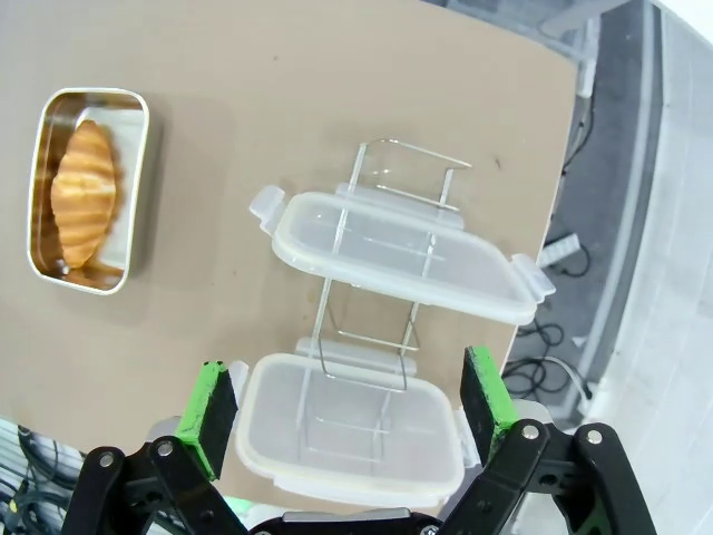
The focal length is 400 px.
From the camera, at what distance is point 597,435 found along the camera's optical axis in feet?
0.28

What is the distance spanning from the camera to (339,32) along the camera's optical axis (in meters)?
0.34

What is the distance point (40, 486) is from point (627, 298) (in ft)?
6.40

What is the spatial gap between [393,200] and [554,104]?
205mm

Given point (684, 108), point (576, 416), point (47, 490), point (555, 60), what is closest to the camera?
point (555, 60)

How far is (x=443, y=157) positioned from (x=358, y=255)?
0.578 feet

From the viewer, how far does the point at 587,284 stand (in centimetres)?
139.4

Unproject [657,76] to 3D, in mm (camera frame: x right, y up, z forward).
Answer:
(1240, 816, 1192)

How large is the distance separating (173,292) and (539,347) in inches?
55.25

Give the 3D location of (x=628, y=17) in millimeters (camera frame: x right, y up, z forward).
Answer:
(1126, 1065, 1154)

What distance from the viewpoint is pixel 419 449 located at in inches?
12.36

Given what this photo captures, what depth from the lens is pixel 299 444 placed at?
0.948 feet

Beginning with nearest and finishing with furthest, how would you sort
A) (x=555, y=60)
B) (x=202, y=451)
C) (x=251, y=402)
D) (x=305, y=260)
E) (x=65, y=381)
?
(x=202, y=451) → (x=305, y=260) → (x=251, y=402) → (x=555, y=60) → (x=65, y=381)

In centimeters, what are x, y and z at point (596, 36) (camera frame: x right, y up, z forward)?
(89.7, 89.2, 114.2)

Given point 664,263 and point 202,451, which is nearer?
point 202,451

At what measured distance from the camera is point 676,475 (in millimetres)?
874

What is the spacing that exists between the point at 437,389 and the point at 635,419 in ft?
4.18

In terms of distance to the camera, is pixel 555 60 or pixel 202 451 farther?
pixel 555 60

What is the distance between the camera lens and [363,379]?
0.38 meters

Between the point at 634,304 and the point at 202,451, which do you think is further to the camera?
the point at 634,304

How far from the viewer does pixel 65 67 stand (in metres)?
0.32

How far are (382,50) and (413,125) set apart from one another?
0.262 feet

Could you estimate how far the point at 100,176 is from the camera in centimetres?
32.4
